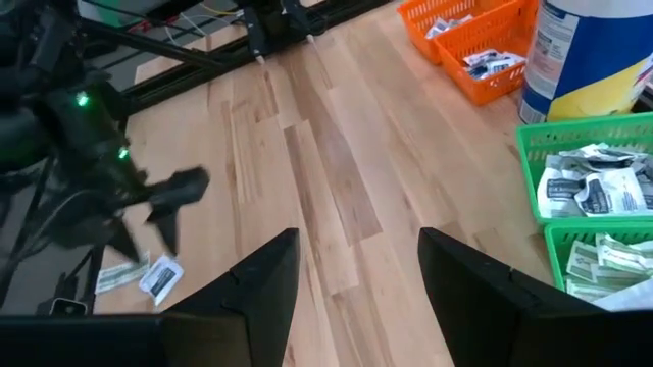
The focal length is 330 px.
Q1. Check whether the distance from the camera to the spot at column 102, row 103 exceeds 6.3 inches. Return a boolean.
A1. True

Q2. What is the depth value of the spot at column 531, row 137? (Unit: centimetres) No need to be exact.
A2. 35 centimetres.

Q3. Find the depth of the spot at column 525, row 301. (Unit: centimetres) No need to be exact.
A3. 6 centimetres.

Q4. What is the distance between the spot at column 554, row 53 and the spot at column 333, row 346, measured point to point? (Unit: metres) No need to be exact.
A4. 0.35 metres.

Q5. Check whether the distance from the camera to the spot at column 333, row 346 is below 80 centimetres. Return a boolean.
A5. True

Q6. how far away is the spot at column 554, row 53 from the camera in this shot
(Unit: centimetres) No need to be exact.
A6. 30 centimetres.

